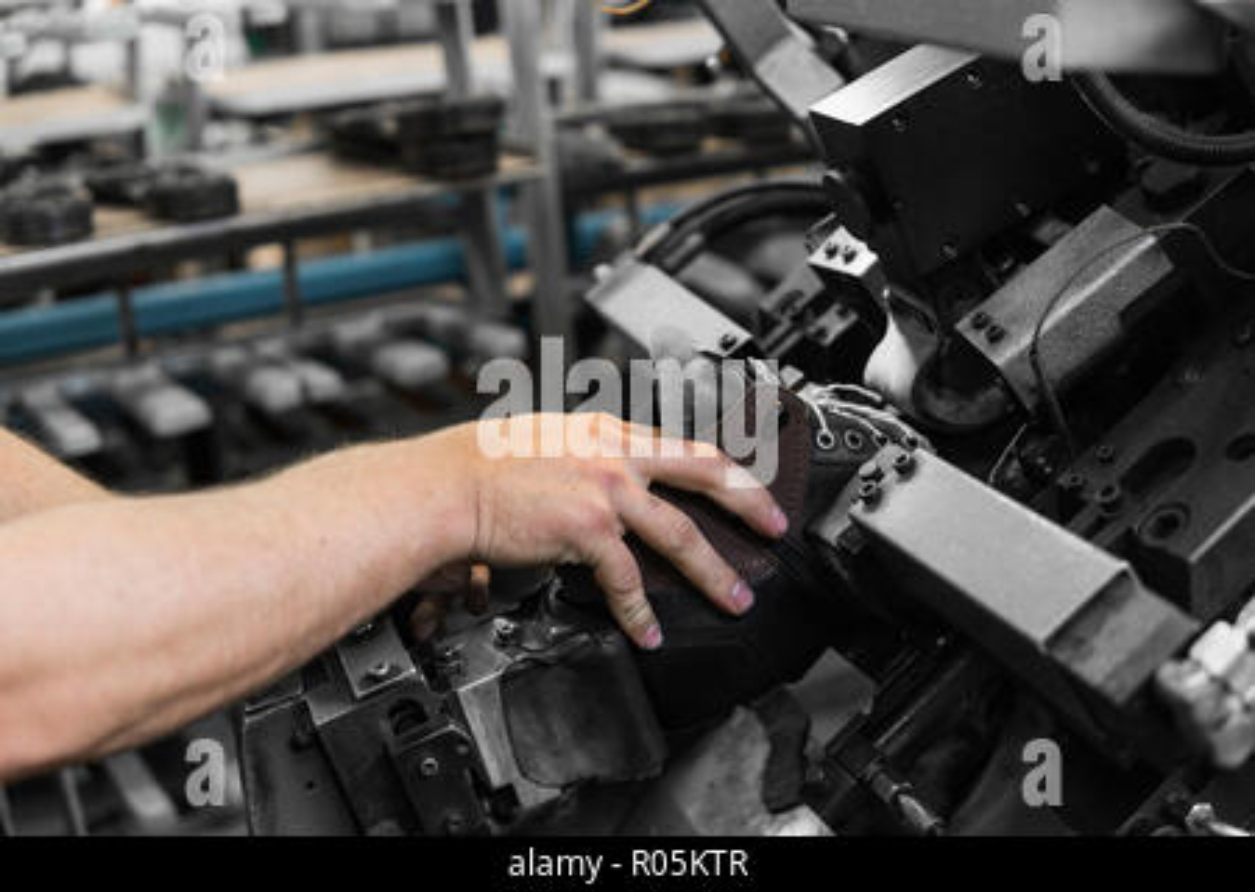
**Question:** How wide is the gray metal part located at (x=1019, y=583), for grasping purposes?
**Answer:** 7 cm.

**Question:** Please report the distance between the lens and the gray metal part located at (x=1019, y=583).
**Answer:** 98 cm.

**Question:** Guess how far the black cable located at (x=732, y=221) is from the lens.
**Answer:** 145 cm.

